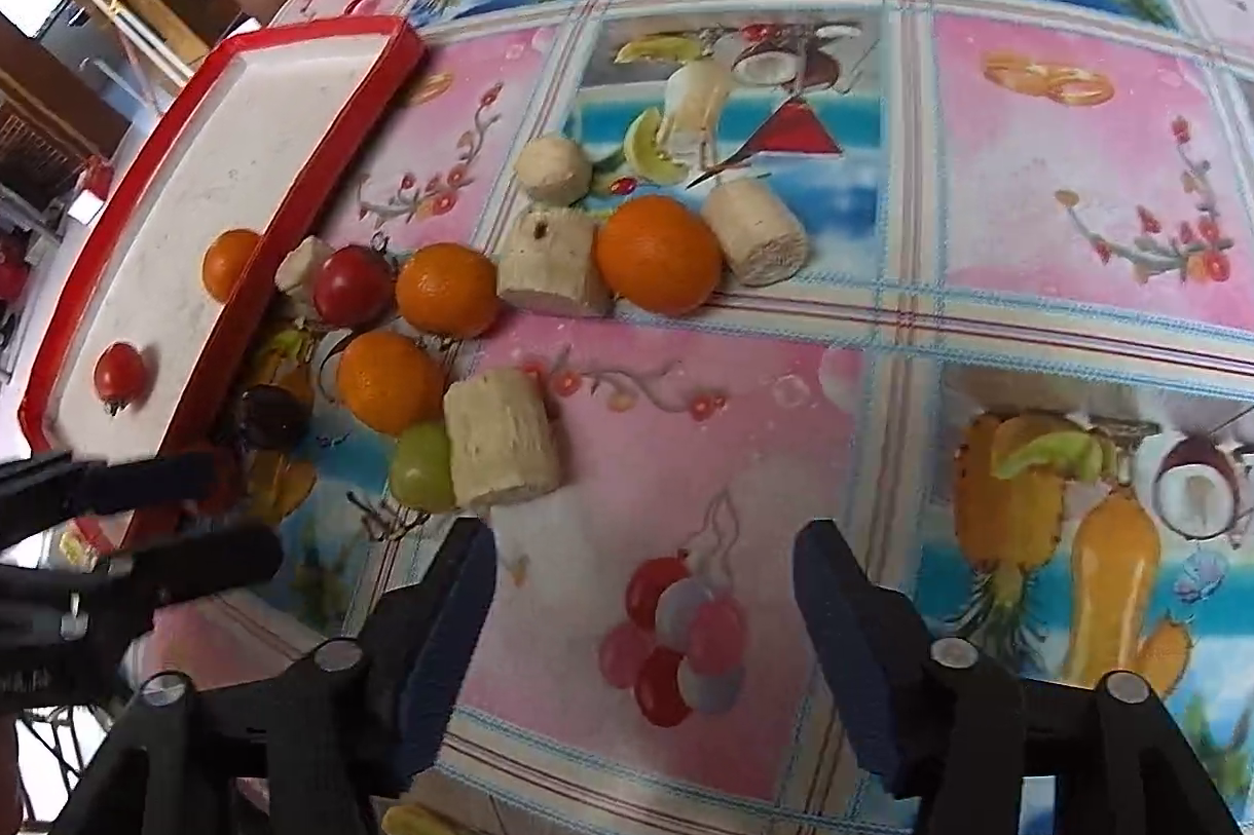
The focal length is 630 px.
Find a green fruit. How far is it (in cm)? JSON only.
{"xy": [421, 479], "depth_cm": 17.5}
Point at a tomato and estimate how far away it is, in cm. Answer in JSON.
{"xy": [119, 372], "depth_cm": 24.0}
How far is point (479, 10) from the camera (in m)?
0.30
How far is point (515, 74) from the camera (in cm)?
26.4
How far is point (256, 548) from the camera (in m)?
0.14
